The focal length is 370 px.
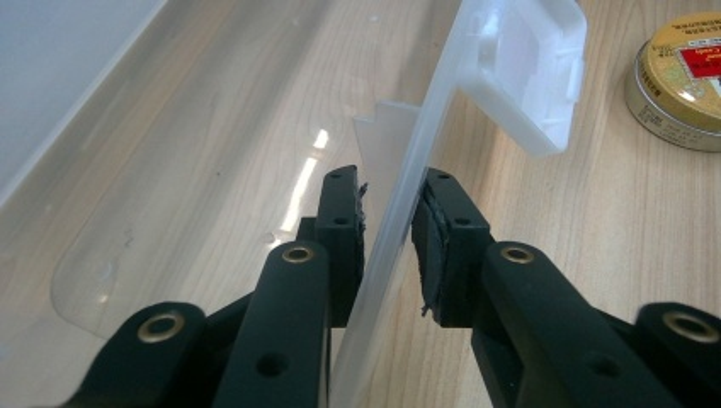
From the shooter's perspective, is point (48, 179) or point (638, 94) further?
point (48, 179)

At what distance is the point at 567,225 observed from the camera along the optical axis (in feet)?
0.562

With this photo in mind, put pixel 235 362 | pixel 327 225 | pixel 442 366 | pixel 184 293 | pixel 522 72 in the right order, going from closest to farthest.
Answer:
1. pixel 235 362
2. pixel 327 225
3. pixel 522 72
4. pixel 442 366
5. pixel 184 293

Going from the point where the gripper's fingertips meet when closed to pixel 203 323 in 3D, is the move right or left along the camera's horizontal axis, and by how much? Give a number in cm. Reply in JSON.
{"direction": "left", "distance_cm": 3.6}

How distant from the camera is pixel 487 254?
0.076 metres

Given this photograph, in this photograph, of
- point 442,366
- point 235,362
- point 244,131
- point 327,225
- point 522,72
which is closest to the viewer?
point 235,362

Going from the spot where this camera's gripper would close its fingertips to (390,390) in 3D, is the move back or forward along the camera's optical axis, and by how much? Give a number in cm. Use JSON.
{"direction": "forward", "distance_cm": 4.1}

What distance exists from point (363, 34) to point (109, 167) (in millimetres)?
177

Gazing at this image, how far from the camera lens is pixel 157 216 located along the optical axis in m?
0.201

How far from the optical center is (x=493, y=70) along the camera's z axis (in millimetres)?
108

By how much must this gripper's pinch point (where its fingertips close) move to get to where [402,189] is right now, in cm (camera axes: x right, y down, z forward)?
(0.1, -0.6, -1.8)

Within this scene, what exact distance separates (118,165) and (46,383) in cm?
11.7

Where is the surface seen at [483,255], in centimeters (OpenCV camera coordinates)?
(2.6, 1.1, 7.7)

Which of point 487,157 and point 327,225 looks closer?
point 327,225

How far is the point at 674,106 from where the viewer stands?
0.168 metres

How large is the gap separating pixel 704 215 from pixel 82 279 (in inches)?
11.96

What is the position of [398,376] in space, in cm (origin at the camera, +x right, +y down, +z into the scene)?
(1.6, 7.2, 15.4)

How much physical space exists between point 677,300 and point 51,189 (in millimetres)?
326

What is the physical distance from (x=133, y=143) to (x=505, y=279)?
0.234 meters

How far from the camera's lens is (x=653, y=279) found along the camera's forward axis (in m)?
0.157

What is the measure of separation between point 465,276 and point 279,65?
0.662 ft

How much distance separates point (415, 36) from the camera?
233 millimetres

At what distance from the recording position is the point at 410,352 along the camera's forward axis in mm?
157

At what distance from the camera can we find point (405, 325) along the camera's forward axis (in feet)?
0.531

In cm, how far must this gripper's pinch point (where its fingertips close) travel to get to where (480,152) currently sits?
10.1

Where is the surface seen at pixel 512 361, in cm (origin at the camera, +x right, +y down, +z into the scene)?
(2.9, 3.0, 7.0)

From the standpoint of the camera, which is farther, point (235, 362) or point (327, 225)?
point (327, 225)
